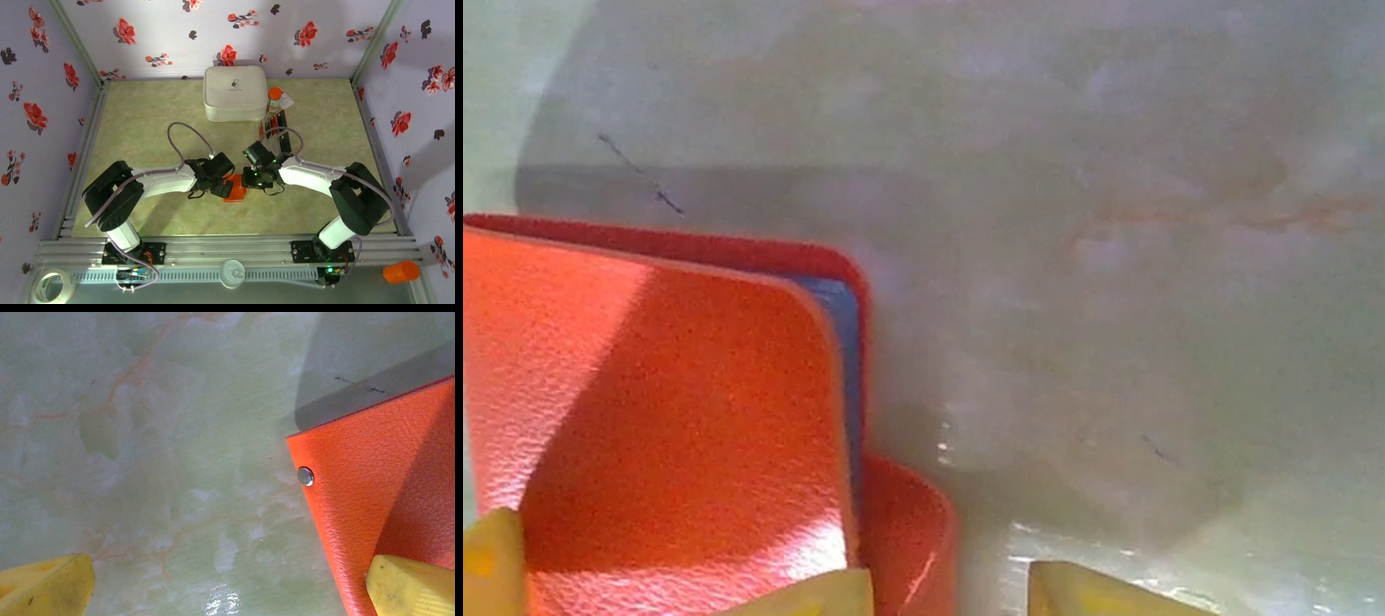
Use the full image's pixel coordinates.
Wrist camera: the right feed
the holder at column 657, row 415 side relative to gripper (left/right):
Left.
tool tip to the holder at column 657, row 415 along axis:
0.9 inches.
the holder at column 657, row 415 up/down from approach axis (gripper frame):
0.4 inches up.
